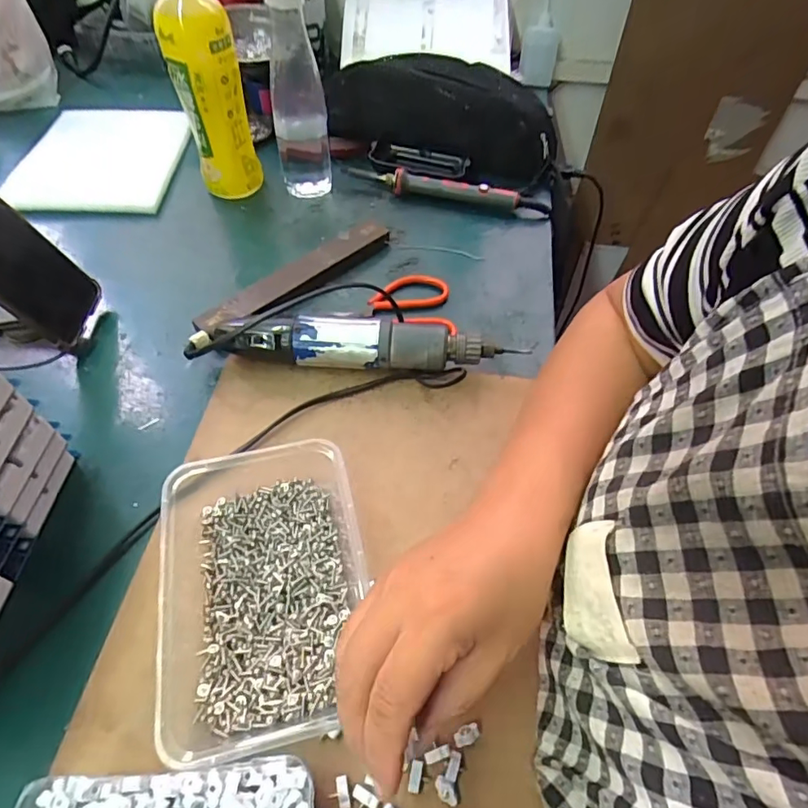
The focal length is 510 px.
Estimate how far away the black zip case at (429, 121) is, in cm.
57.6
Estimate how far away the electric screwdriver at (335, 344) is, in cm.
41.7
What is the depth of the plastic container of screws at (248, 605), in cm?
30.5
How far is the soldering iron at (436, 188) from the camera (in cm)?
55.7
